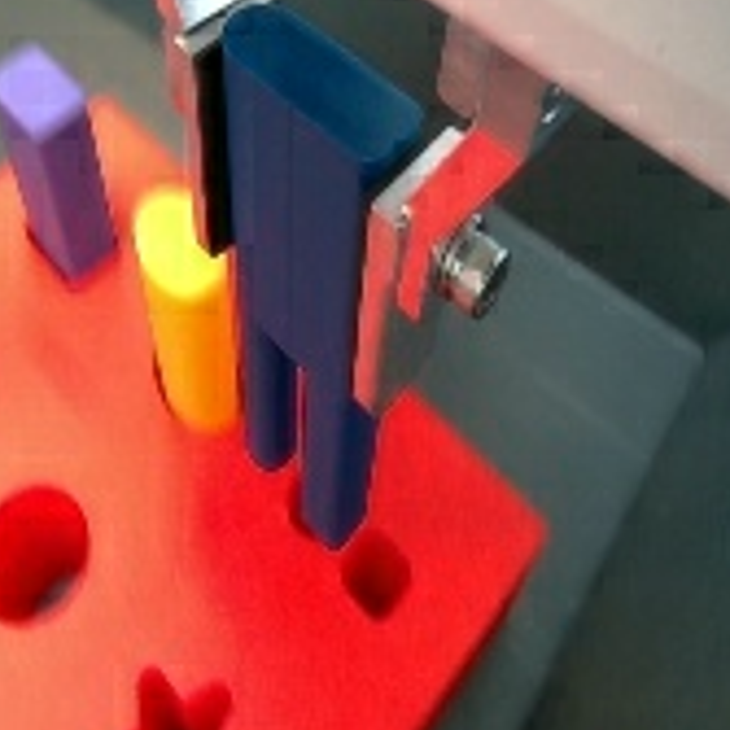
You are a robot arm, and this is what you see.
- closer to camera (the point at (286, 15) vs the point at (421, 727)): the point at (286, 15)
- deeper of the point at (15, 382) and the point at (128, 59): the point at (128, 59)
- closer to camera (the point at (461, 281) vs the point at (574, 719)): the point at (461, 281)
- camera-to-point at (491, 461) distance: 28.4 centimeters
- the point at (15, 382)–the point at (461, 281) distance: 17.3 centimeters
